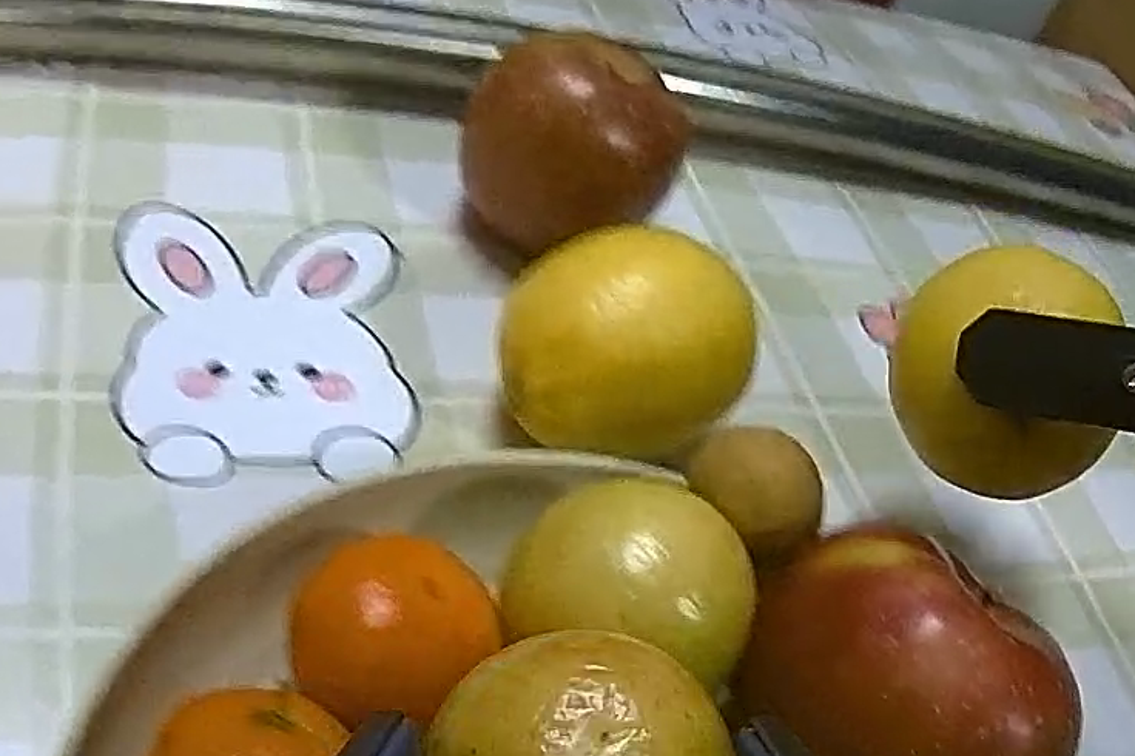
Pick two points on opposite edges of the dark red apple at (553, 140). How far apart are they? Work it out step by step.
Actual size: about 6.2 cm
Endpoints: (461, 174), (675, 96)
Apparent size = sqrt((675 - 461)^2 + (174 - 96)^2) = 228 px
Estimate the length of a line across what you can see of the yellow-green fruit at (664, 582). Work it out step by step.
Actual size: about 4.4 cm
Endpoints: (517, 538), (754, 610)
Apparent size = sqrt((754 - 517)^2 + (610 - 538)^2) = 248 px
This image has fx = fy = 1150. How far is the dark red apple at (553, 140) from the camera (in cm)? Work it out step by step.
Depth = focal length * actual size / apparent size = 1150 * 6.2 / 228 = 31.3 cm
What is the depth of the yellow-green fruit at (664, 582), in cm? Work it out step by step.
Depth = focal length * actual size / apparent size = 1150 * 4.4 / 248 = 20.4 cm
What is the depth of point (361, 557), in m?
0.191
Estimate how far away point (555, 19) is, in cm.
43.1
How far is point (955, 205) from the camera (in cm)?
42.7
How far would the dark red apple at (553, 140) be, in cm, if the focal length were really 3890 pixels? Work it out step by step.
Depth = focal length * actual size / apparent size = 3890 * 6.2 / 228 = 105.8 cm
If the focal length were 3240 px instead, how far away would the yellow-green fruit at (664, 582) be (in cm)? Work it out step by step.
Depth = focal length * actual size / apparent size = 3240 * 4.4 / 248 = 57.5 cm
